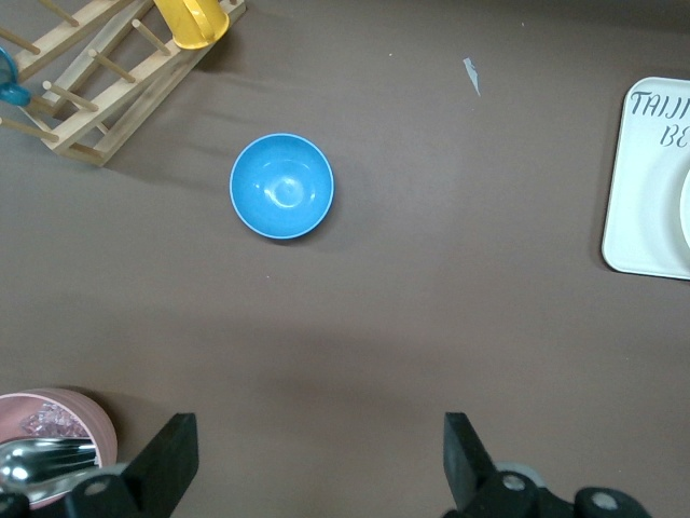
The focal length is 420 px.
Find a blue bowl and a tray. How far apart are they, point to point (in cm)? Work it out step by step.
Blue bowl: pixel (281, 187), depth ≈ 57.1 cm
Tray: pixel (636, 216), depth ≈ 57.5 cm
Offset in the image plane ≈ 49.2 cm
Depth offset = 57.5 - 57.1 = 0.4 cm
Distance = √(offset in the image plane² + depth offset²) = √(49.2² + 0.4²) = 49.2 cm
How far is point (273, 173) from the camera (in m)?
0.566
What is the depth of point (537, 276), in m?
0.584
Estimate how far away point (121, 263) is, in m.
0.598
